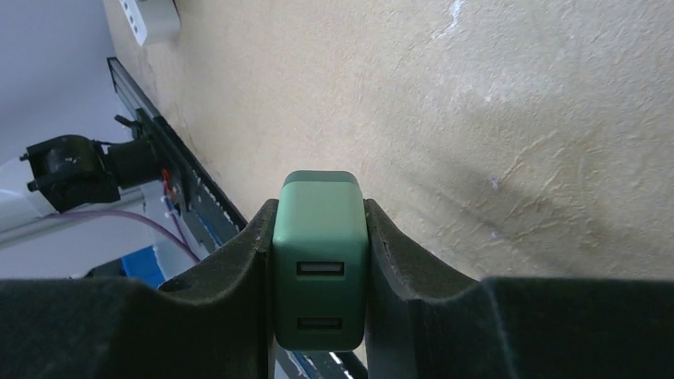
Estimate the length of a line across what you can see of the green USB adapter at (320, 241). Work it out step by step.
True span ≈ 5.6 cm
Endpoints: (320, 171), (320, 350)
Span in pixels = 350 - 171 = 179 px
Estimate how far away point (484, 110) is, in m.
0.131
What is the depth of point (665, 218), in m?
0.098
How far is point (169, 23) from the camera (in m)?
0.350
